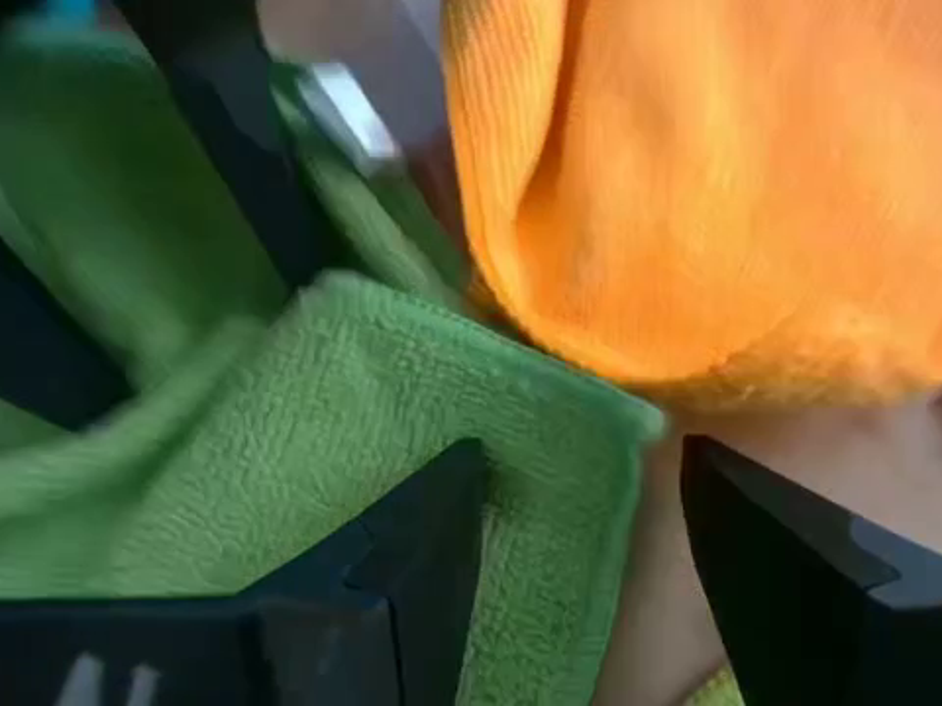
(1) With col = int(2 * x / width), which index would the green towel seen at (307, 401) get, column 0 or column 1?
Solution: column 0
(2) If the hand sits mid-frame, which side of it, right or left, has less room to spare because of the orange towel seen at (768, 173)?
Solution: right
